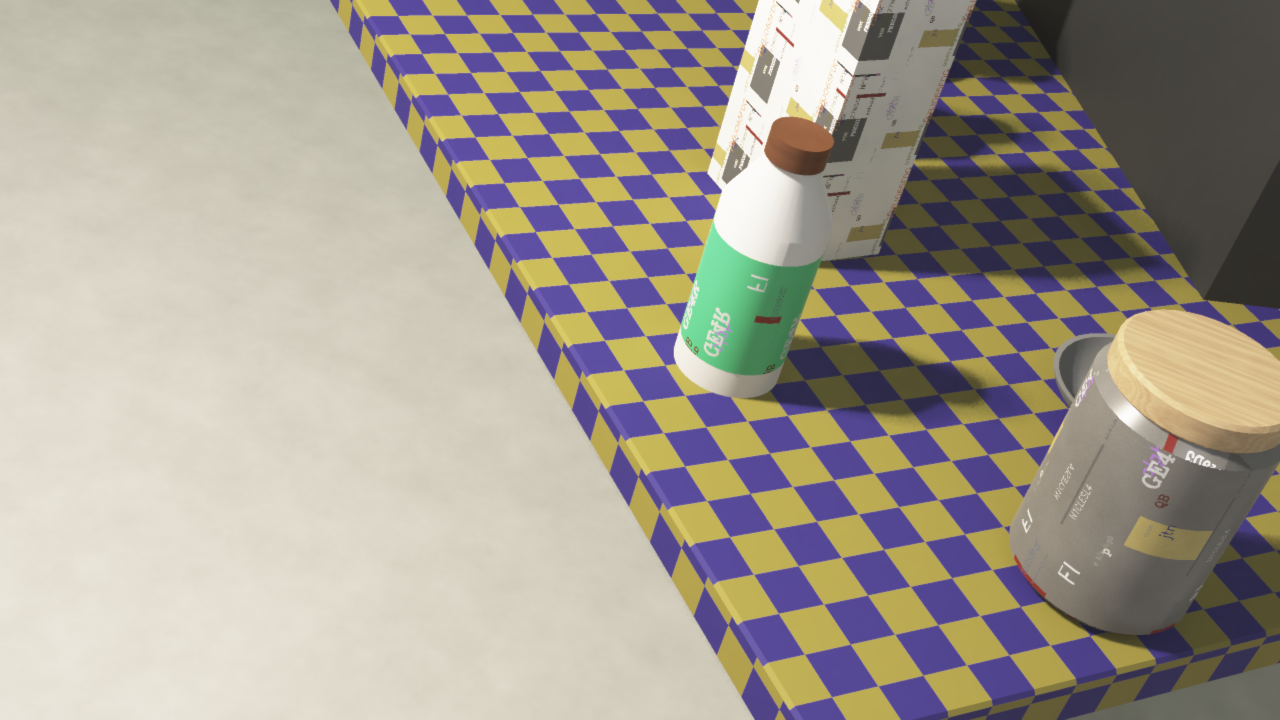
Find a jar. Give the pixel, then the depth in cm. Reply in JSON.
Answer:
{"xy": [1150, 472], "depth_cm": 69.9}

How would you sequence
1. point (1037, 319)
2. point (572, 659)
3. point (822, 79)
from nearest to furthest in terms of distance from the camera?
point (822, 79)
point (1037, 319)
point (572, 659)

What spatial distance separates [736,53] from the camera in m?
1.126

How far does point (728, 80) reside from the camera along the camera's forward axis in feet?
3.586

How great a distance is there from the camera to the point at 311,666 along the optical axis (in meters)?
1.403

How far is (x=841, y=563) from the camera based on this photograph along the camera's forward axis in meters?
0.754

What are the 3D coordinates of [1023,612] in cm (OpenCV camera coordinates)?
(17.5, 11.5, 75.6)

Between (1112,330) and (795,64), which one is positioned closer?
(795,64)

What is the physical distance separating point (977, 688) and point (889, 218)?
325 mm

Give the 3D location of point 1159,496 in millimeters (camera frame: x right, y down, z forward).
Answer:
(220, 58, 703)

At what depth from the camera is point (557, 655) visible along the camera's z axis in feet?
4.837

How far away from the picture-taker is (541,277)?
87.3 centimetres

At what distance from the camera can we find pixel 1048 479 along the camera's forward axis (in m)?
0.750

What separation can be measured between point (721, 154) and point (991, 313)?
7.17 inches

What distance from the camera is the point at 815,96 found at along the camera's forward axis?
890 mm

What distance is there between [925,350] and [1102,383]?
0.629ft

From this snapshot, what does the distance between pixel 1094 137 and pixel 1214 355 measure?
0.462 m

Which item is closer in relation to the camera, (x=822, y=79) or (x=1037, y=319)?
(x=822, y=79)
